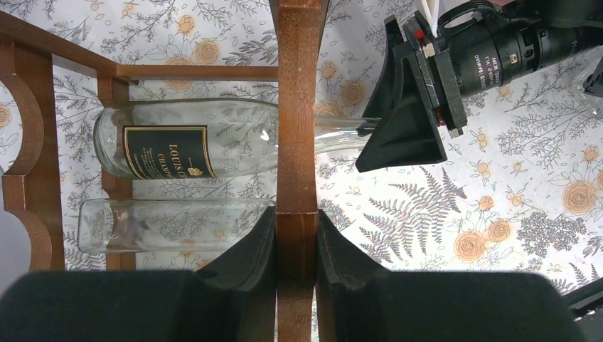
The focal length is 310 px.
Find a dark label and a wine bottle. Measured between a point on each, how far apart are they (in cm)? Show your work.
Dark label: pixel (166, 149), depth ≈ 26.6 cm
Wine bottle: pixel (207, 137), depth ≈ 27.2 cm
Difference across the image ≈ 3.6 cm
Depth difference = 27.2 − 26.6 = 0.6 cm
Straight-line distance = √(difference across the image² + depth difference²) = √(3.6² + 0.6²) = 3.6 cm
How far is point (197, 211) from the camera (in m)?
0.35
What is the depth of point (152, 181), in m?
0.37
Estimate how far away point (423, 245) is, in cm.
38.0
